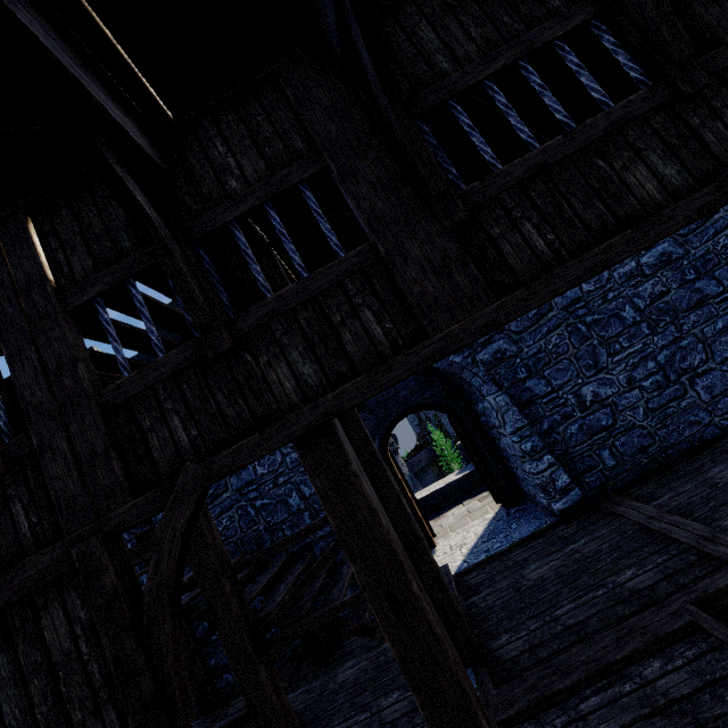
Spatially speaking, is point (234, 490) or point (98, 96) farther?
point (234, 490)

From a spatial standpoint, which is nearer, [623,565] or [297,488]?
[623,565]

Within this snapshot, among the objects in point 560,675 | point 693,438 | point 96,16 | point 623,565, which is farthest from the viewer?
point 693,438

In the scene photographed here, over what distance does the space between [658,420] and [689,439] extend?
568 millimetres

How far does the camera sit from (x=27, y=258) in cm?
307

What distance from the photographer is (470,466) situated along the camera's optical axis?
11203mm

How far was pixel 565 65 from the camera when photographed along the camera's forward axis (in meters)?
5.09

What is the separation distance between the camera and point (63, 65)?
82.3 inches

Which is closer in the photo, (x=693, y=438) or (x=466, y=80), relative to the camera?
(x=466, y=80)

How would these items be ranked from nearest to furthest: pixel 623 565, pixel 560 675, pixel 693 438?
pixel 560 675 → pixel 623 565 → pixel 693 438

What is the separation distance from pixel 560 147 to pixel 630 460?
5.74 meters

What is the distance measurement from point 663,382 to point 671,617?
14.4 feet

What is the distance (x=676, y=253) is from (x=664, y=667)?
6700mm

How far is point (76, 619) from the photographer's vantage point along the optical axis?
261 centimetres

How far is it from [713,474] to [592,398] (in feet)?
6.10

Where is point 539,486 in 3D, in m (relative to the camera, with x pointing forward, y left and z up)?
(6.21, -3.00, -2.09)

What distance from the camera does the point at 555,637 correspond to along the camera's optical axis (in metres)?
3.87

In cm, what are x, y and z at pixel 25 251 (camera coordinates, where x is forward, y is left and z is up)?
(308, 286, 95)

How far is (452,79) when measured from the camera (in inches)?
116

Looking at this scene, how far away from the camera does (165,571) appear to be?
8.32 feet

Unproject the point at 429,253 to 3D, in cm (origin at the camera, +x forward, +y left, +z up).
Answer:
(271, -49, 82)

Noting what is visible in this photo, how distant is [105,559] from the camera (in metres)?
2.56

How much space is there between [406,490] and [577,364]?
4.25 metres
